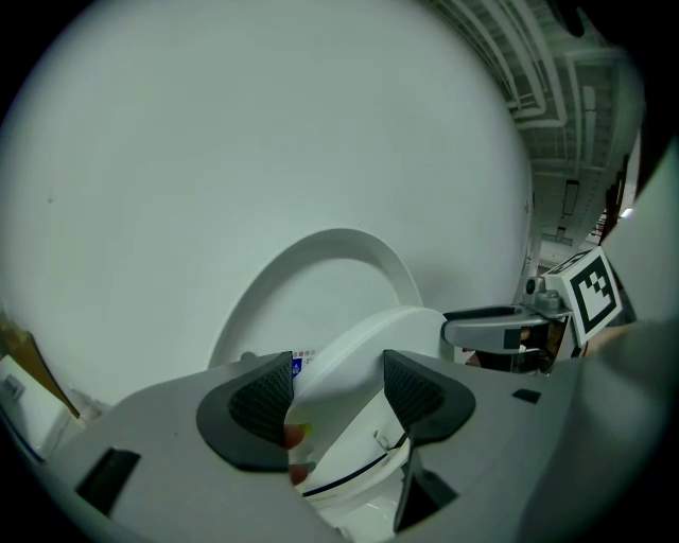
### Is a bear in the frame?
No.

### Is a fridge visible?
No.

